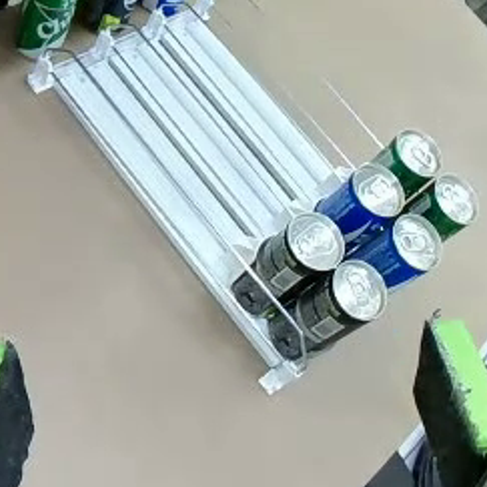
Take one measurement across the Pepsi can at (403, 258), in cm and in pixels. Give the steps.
Real size ≈ 4.8 cm
Endpoints: (384, 229), (416, 276)
Size in pixels = √((416 - 384)² + (276 - 229)²) = 57 px
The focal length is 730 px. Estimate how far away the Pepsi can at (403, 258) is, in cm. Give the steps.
Depth = focal length × real size / size in pixels = 730 × 4.8 / 57 = 61.5 cm
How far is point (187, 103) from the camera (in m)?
0.76
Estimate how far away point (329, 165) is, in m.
0.79
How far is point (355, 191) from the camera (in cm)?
59.0
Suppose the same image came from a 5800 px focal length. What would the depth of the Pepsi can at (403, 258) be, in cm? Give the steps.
Depth = focal length × real size / size in pixels = 5800 × 4.8 / 57 = 488.4 cm
